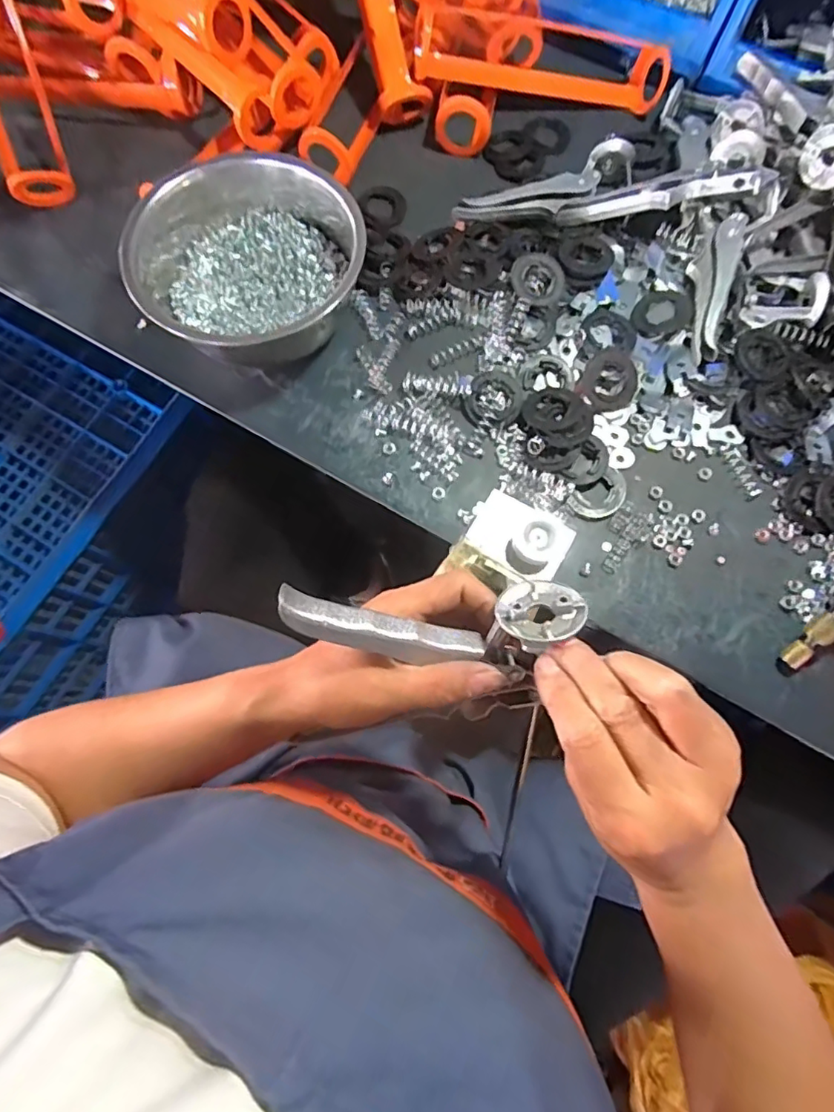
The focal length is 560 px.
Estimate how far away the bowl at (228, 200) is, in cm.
46.5
